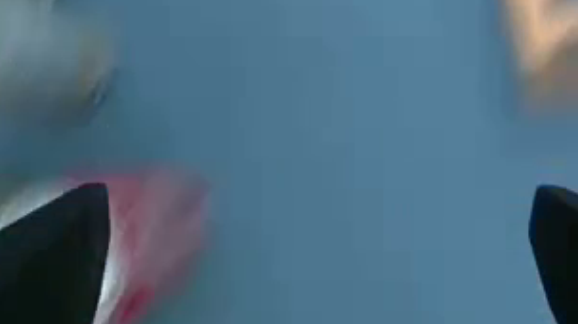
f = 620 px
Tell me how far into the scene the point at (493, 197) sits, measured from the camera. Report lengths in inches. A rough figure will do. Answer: 13 in
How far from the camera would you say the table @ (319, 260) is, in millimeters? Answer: 328 mm
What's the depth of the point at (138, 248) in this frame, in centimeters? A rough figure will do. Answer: 23 cm
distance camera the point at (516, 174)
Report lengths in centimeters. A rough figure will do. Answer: 32 cm
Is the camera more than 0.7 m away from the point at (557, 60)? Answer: no
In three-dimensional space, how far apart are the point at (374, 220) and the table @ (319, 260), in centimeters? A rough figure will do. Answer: 4 cm
